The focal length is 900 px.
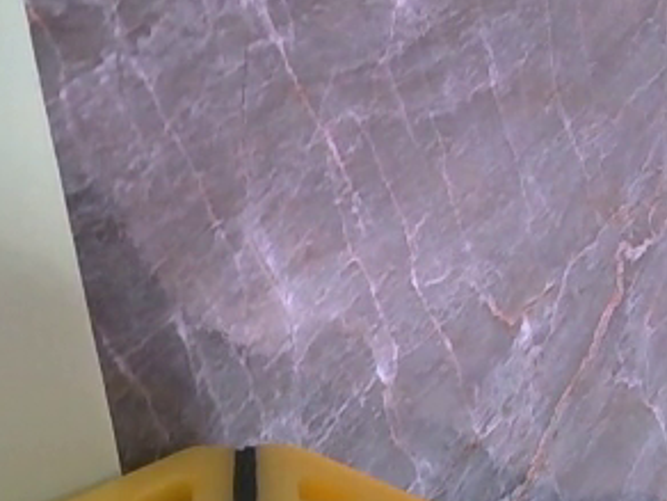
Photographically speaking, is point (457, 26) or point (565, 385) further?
point (565, 385)

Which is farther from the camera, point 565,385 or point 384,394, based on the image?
point 565,385

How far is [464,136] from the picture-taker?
0.125 meters

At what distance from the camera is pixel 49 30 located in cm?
7.3

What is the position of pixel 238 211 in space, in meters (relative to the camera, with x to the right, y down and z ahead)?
(-0.010, -0.004, 0.094)

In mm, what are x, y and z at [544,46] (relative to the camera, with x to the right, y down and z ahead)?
(32, -31, 137)

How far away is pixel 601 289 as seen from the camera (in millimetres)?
165

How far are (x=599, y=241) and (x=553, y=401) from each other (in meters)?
0.029

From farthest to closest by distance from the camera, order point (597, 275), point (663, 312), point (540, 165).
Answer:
point (663, 312) > point (597, 275) > point (540, 165)

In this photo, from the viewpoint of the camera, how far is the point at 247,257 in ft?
0.316

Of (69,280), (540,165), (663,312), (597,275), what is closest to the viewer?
(69,280)

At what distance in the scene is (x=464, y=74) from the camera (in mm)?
122

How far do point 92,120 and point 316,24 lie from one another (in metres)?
0.031

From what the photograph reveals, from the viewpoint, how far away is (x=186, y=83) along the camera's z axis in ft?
0.282

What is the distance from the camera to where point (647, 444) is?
0.191 meters

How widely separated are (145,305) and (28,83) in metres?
0.025

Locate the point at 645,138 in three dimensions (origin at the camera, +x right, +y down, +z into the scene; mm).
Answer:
(57, -21, 170)

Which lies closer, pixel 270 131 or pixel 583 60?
pixel 270 131

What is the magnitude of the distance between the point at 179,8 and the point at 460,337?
0.068 metres

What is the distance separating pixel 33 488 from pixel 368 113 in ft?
0.185

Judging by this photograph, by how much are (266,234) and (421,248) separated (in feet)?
0.097

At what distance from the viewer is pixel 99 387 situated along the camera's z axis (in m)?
0.084

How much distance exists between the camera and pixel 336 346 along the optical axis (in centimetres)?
11.0
